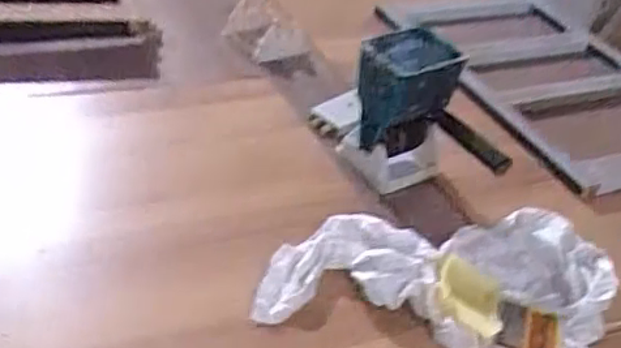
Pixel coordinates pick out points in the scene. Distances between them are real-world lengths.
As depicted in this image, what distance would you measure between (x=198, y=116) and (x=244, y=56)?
19.6 cm

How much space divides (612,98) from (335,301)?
621 millimetres

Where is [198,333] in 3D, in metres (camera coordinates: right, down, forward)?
(-0.115, 0.164, 0.762)

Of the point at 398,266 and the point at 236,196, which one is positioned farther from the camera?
the point at 236,196

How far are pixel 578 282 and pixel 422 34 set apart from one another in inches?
14.00

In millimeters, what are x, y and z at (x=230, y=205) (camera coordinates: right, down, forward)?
(-100, 39, 921)

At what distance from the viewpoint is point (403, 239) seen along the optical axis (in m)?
0.818

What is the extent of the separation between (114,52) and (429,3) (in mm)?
561

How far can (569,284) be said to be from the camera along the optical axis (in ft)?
2.745

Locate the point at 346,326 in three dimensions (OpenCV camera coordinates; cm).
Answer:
(3.8, 16.2, 78.5)

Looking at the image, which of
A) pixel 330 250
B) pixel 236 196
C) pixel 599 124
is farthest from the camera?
pixel 599 124

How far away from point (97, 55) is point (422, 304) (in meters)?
0.643

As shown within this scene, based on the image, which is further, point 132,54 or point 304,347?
point 132,54

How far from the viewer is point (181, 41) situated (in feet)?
3.861

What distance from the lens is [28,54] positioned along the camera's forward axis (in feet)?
3.664

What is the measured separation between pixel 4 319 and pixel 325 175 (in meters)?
0.431

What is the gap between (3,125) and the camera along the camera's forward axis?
103.0 cm

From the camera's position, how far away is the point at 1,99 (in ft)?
3.364

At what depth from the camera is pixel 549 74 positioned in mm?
1205

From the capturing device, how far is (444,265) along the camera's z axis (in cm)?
81.8

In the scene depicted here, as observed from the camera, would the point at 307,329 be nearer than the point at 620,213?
Yes

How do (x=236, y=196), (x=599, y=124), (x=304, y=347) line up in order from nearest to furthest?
(x=304, y=347), (x=236, y=196), (x=599, y=124)

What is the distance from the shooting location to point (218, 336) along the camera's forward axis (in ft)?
2.484
